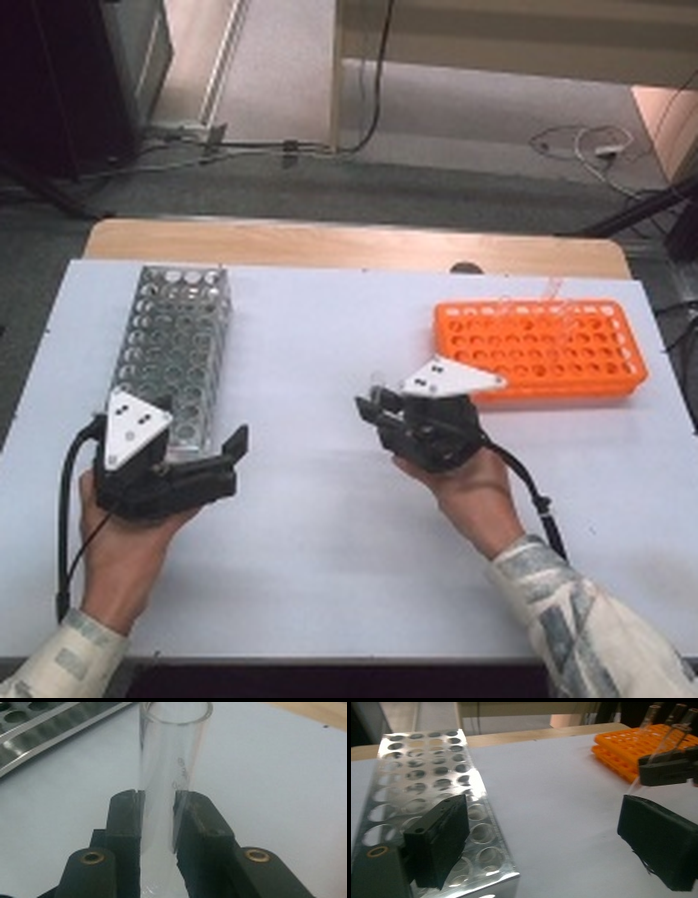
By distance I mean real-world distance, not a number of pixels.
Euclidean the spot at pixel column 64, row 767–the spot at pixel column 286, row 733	22 centimetres
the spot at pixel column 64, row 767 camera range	25 centimetres
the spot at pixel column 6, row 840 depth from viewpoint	19 centimetres
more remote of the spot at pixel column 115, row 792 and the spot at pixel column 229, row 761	the spot at pixel column 229, row 761
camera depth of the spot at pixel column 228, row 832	8 centimetres
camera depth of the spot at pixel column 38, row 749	24 centimetres
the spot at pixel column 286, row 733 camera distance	30 centimetres
